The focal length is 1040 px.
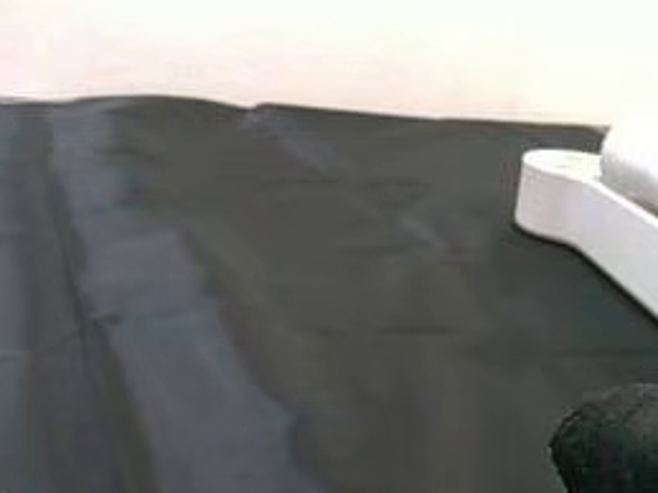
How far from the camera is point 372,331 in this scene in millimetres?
405

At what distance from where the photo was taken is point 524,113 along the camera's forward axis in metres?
0.884

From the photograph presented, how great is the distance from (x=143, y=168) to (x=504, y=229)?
0.203 meters

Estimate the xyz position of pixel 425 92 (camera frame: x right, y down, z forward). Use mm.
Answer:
(74, -120, 851)

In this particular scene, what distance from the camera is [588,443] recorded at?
0.101 m

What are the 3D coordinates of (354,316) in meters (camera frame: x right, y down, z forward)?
(0.009, 0.029, 0.417)

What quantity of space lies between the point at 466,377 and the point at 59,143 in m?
0.345

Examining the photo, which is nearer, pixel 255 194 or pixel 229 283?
pixel 229 283

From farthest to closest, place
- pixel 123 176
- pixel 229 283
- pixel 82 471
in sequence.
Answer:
pixel 123 176 > pixel 229 283 > pixel 82 471

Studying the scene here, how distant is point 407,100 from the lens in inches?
33.38

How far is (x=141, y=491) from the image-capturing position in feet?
0.895

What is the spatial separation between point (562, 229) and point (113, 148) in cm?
26.7

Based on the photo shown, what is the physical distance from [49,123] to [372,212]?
0.239m

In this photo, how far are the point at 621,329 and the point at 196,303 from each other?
183 mm

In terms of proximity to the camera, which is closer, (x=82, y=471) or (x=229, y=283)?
(x=82, y=471)

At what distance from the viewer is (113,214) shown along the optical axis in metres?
0.497

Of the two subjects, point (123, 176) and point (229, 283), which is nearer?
point (229, 283)

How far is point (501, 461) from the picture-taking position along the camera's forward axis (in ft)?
1.046

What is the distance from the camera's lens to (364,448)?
1.032 ft

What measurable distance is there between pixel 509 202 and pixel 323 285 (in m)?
0.210

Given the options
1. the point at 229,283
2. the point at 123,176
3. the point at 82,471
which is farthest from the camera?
the point at 123,176

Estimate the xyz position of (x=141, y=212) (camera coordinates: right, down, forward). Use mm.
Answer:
(-94, -16, 506)

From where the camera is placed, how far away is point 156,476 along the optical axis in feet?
0.922
